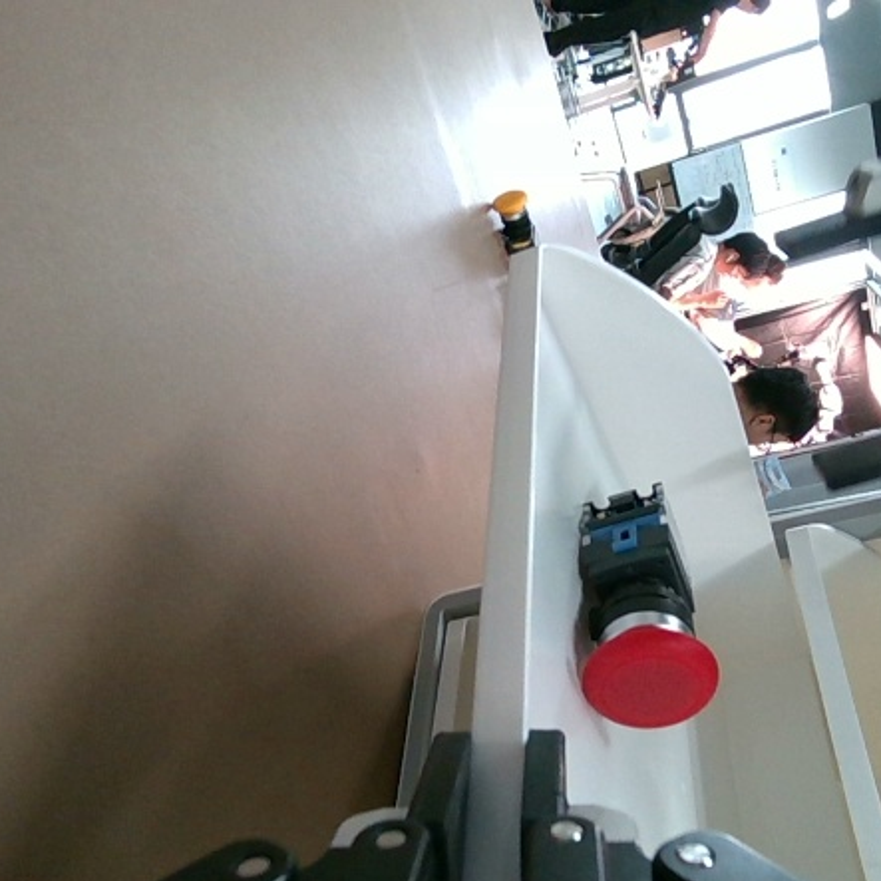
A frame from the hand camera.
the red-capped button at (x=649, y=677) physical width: 4 cm
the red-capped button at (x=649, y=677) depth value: 22 cm
